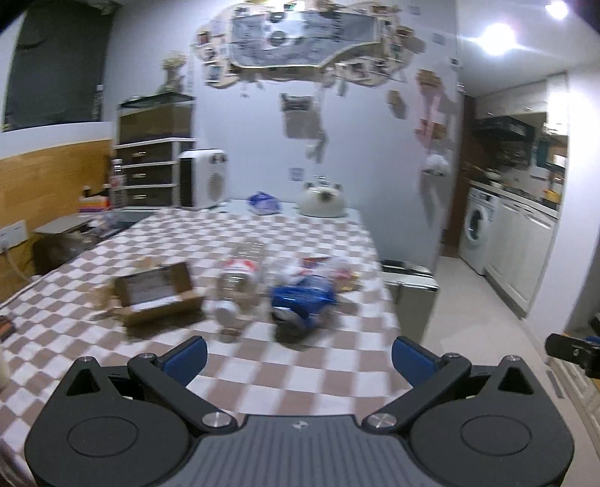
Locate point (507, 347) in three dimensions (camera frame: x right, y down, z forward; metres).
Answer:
(1.427, 0.503, 1.483)

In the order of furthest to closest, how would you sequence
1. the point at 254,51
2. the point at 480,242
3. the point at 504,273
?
the point at 480,242 > the point at 504,273 > the point at 254,51

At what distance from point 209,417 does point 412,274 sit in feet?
3.850

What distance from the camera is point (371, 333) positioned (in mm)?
395

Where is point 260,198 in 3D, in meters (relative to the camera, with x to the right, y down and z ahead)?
(-0.146, -0.278, 0.996)

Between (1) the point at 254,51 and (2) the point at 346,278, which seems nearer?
(2) the point at 346,278

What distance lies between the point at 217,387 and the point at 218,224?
0.652m

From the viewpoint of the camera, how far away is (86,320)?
1.171 ft

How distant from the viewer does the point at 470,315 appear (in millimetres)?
1849

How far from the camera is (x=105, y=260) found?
56.2cm

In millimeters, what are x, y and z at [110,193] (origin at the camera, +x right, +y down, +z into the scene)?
(-828, -352, 988)

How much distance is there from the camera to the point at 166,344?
1.122ft

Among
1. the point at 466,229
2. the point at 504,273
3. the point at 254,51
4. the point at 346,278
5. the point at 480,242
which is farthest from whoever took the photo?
the point at 466,229

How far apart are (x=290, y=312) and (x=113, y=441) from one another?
1.054 ft

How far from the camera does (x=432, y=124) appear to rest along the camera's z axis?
0.953m

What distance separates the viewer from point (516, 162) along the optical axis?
7.577 feet

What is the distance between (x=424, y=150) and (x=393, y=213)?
32.0 centimetres

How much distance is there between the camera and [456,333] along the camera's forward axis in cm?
164.5

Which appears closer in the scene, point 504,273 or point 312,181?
point 312,181

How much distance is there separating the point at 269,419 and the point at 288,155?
3.946 ft

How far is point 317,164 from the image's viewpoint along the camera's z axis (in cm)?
113.3

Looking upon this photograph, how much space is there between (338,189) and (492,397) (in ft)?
3.321

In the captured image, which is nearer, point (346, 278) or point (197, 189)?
point (346, 278)
